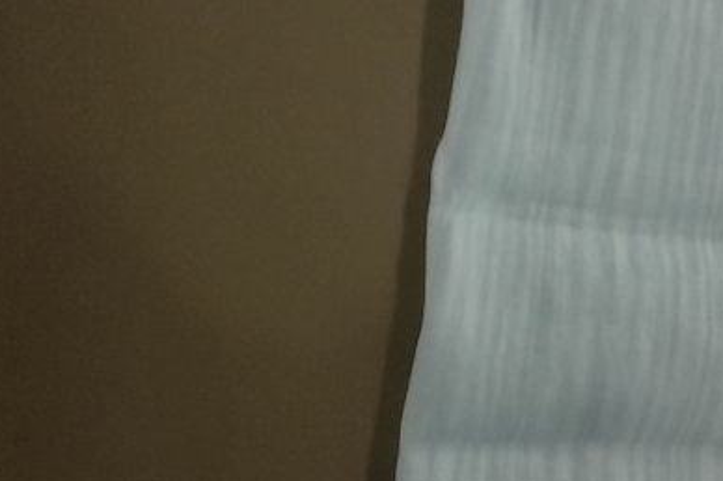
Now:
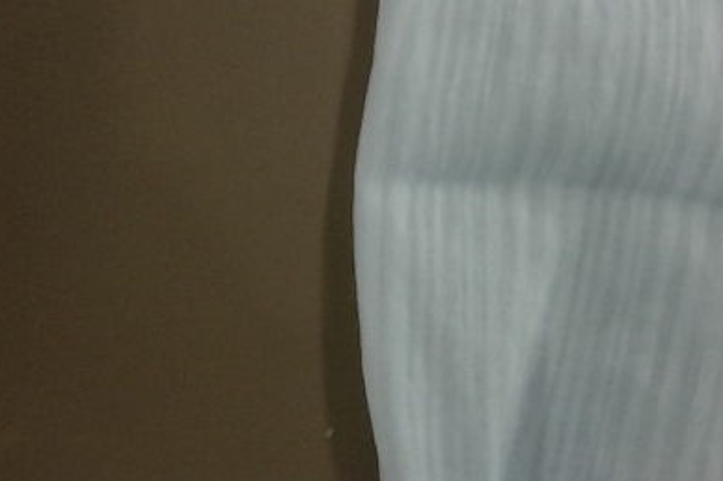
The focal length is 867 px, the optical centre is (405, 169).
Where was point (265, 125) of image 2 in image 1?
[310, 390]
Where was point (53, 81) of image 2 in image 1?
[91, 352]
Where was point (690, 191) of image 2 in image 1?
out of view
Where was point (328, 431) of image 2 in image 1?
out of view
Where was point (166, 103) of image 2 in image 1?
[209, 371]
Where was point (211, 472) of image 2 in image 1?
out of view
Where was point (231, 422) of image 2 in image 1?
out of view
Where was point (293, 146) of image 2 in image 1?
[338, 409]
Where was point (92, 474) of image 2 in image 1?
out of view
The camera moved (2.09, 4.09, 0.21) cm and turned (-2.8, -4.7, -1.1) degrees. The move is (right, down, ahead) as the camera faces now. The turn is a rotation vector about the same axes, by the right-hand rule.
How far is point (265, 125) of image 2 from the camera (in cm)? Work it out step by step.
In image 1: (310, 390)
Lens distortion: small
Corrected for the turn = (310, 390) rotated by (2.8, 4.7, 1.1) degrees = (378, 343)
Disparity in y = 343 - 125 = 218 px
Pixels from centre = 343 - 169 = 174 px
Depth = (focal length * move down - pixels from centre * move ahead) / disparity = (867 * 4.09 - 174 * 0.21) / 218 = (3546.03 - 36.54) / 218 = 3509.49 / 218 = 16.1 cm
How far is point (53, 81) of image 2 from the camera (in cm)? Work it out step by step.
In image 1: (91, 352)
Lens distortion: small
Corrected for the turn = (91, 352) rotated by (2.8, 4.7, 1.1) degrees = (169, 299)
Disparity in y = 299 - 81 = 218 px
Pixels from centre = 299 - 169 = 130 px
Depth = (focal length * move down - pixels from centre * move ahead) / disparity = (867 * 4.09 - 130 * 0.21) / 218 = (3546.03 - 27.3) / 218 = 3518.73 / 218 = 16.1 cm
